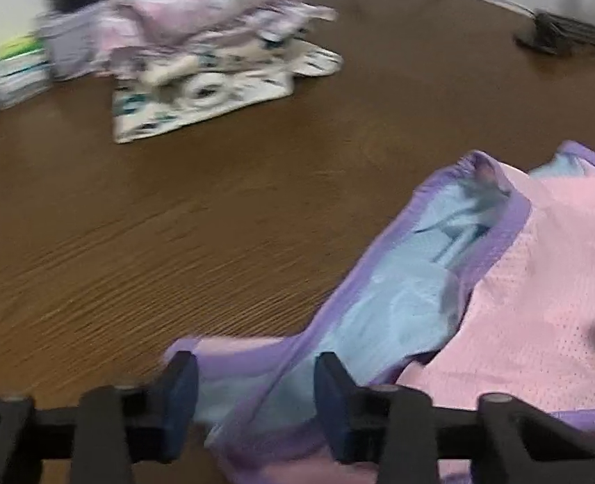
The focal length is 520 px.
Q: From where this photo was taken, how far away is the spot at pixel 25,200? Roughly is fine. Reply in plain English.
A: Looks like 32 cm.
Q: Say the depth of the spot at pixel 10,343. Roughly is fine. Reply in plain English.
A: About 23 cm.
Q: Depth-wise, which is further back, the spot at pixel 476,181 or the spot at pixel 283,202? Reply in plain English.
A: That would be the spot at pixel 283,202.
Q: Estimate how far from the lens the spot at pixel 440,359 is. Roughly is fine. Reply in plain English.
A: Approximately 18 cm.
Q: Checking: how far is the spot at pixel 1,316 from my camera right now? Roughly is fine. Reply in plain English.
A: That's 24 cm.
Q: depth from camera for the spot at pixel 51,319
Roughly is fine. Reply in plain English.
A: I'd say 24 cm.
